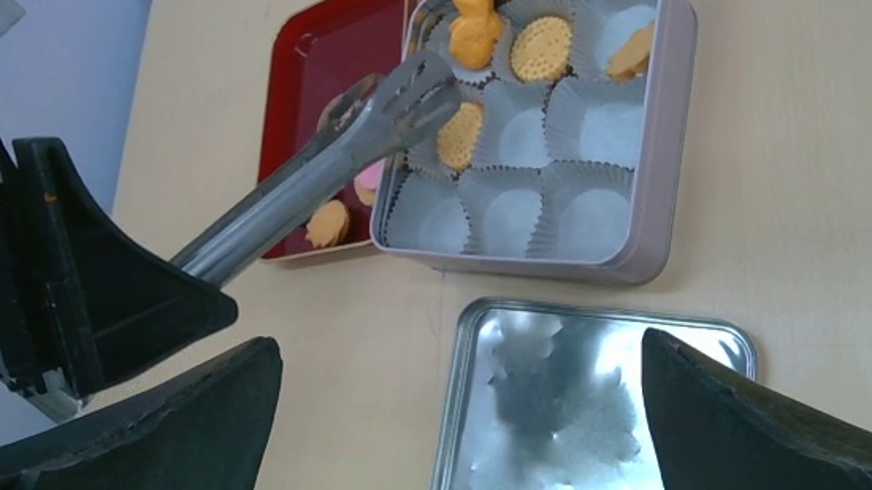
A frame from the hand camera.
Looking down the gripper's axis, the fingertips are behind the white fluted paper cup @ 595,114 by 24 cm.
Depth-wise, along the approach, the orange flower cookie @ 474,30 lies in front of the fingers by 32 cm.
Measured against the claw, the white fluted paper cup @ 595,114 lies right.
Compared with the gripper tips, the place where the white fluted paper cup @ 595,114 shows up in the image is higher.
